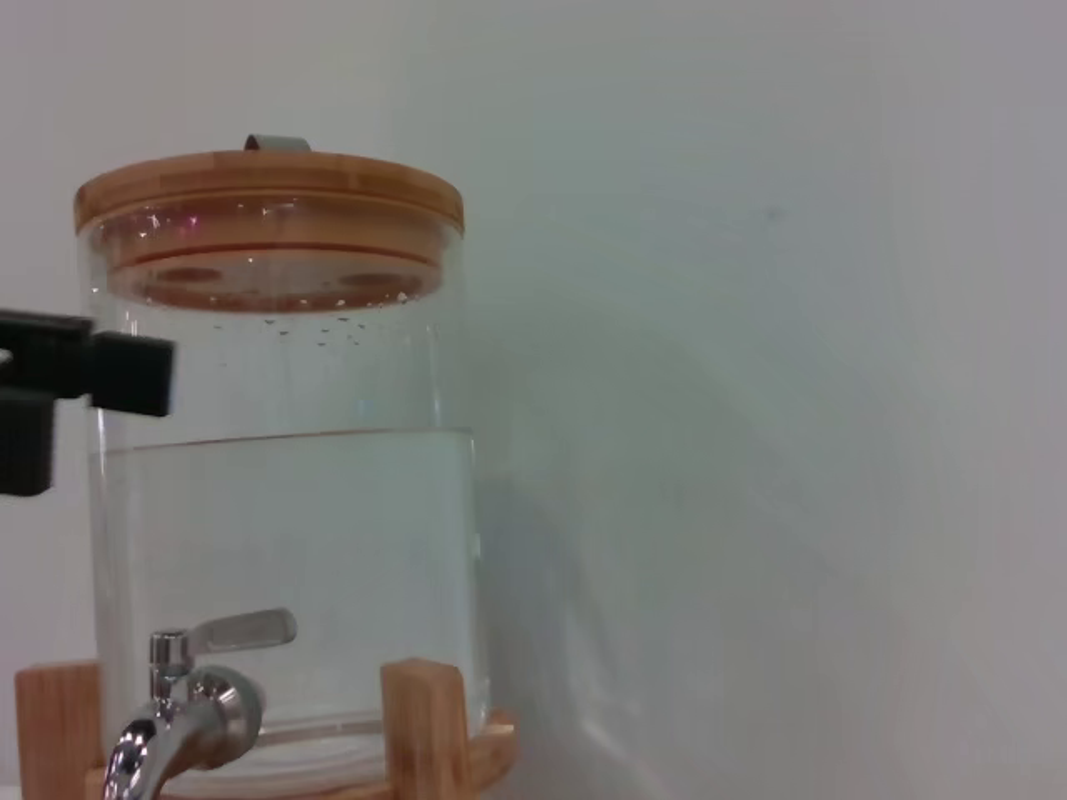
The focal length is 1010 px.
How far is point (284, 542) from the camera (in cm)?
35.3
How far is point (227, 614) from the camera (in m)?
0.345
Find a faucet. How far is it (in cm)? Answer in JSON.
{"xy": [202, 717], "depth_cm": 32.7}
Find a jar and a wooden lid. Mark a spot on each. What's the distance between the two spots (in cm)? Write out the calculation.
Jar: pixel (302, 482), depth: about 35.7 cm
Wooden lid: pixel (220, 174), depth: about 35.0 cm
Offset across the image: about 11.0 cm
Depth offset = 35.7 - 35.0 = 0.7 cm
Total distance = sqrt(offset across the image^2 + depth offset^2) = sqrt(11.0^2 + 0.7^2) = 11.0 cm
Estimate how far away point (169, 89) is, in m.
0.656
